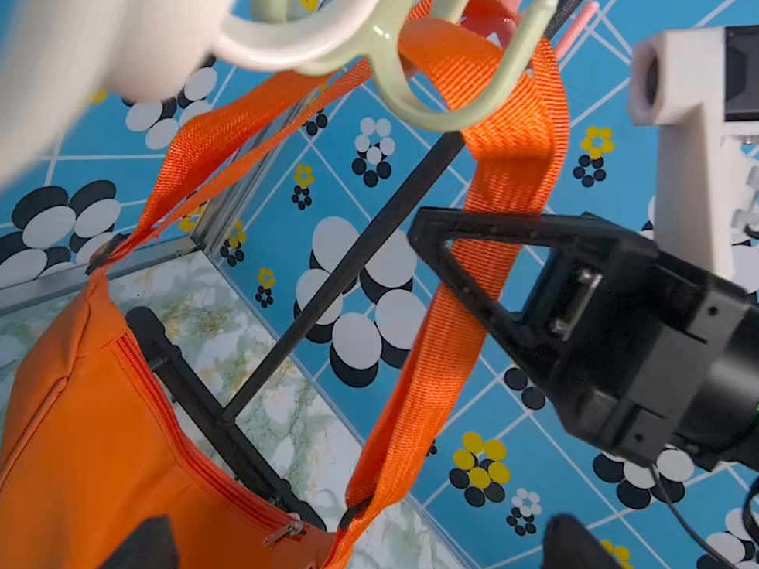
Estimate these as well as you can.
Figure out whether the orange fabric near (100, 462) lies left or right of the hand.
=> left
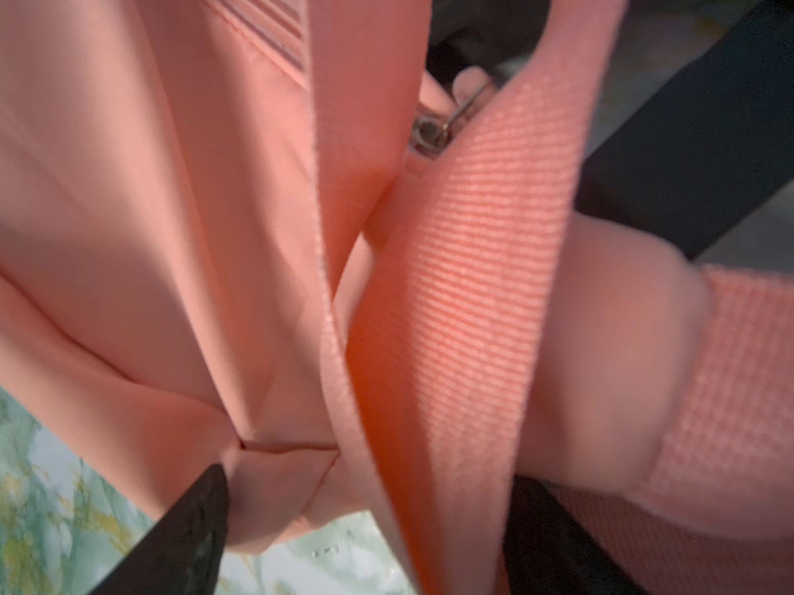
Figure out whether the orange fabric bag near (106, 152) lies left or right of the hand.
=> left
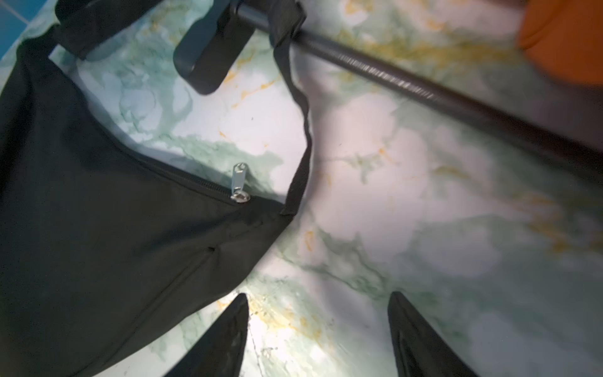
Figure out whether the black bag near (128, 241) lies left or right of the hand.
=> left
